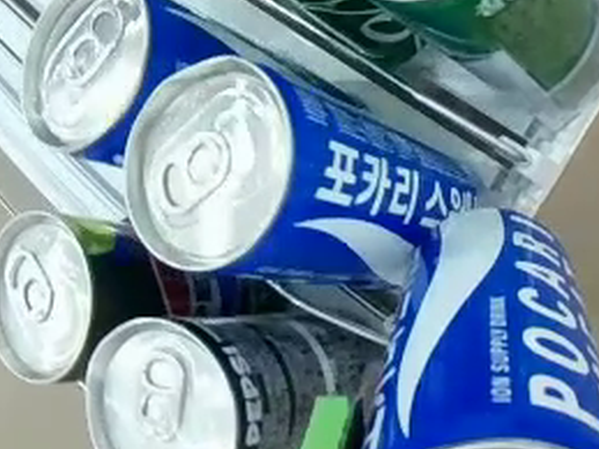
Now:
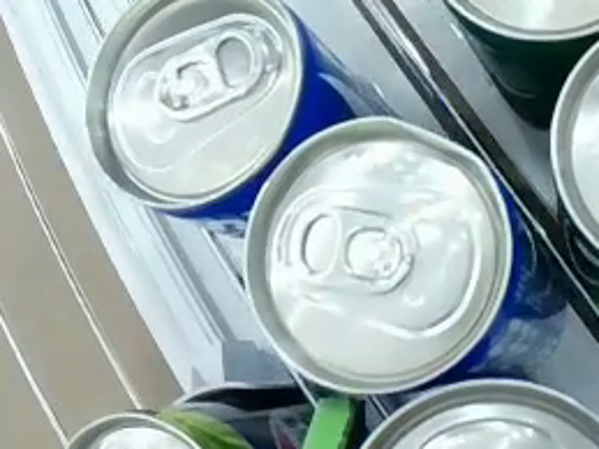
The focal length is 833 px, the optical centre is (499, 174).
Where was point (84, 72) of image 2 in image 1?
[19, 99]
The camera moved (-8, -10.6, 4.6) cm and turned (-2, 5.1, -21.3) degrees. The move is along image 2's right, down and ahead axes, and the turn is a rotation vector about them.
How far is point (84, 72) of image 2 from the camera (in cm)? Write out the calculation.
In image 1: (19, 99)
Lens distortion: too large to triangulate
Depth ≈ 31.9 cm
